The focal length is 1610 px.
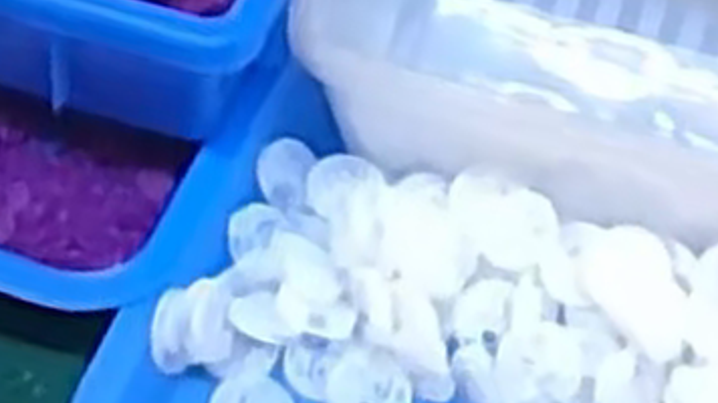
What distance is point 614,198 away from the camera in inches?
21.23

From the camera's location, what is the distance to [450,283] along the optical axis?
51.3 cm

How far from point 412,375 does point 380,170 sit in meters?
0.08

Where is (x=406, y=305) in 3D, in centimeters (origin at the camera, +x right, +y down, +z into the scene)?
(1.5, 3.2, 50.7)

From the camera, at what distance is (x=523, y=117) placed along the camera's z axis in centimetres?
54.0

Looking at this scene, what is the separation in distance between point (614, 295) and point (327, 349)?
0.09m

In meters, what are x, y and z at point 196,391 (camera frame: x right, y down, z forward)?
(-0.051, 0.060, 0.507)

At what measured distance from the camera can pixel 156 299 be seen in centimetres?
49.0

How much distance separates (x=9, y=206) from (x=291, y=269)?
101 millimetres

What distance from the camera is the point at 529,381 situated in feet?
1.65

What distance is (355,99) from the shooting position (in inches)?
21.15

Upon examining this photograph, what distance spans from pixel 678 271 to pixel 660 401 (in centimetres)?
4.2

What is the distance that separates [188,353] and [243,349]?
0.02m

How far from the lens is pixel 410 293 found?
50.8 cm

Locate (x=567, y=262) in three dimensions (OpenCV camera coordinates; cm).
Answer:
(6.7, 2.0, 52.1)

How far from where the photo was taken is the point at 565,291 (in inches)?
20.52

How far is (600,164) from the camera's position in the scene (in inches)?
21.27

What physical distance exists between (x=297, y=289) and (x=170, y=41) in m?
0.09
